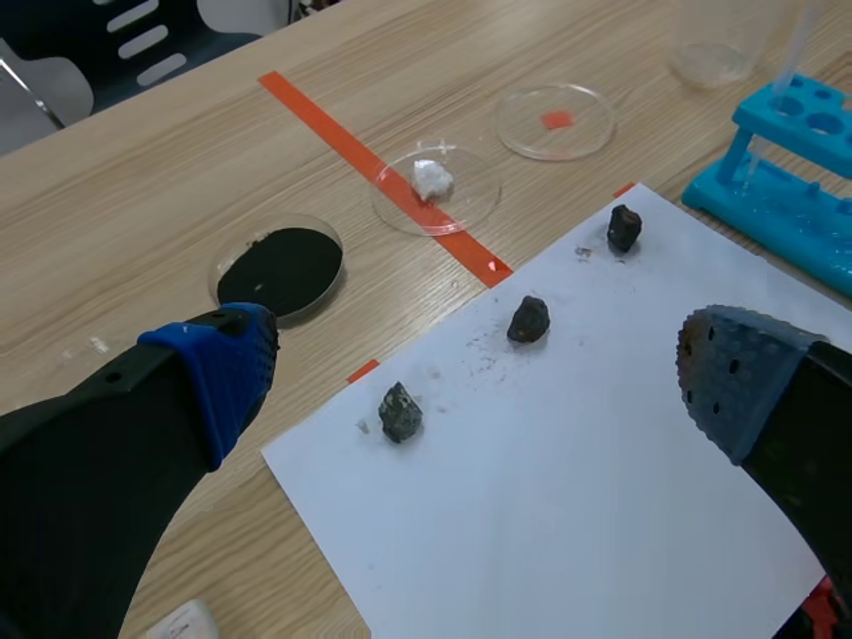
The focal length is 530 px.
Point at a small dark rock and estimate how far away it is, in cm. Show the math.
Location: (530, 320)
Edge pixels: (522, 343), (539, 299)
Size in the image = sqrt((539 - 522)^2 + (343 - 299)^2) = 47 px
Actual size ≈ 2.6 cm
Distance from the camera = focal length * actual size / size in the image = 530 * 2.6 / 47 = 29.3 cm
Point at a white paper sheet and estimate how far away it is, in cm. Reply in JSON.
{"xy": [557, 505], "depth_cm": 24.9}
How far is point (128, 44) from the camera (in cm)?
101.3
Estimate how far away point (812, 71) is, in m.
0.414
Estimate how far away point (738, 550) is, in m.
0.231
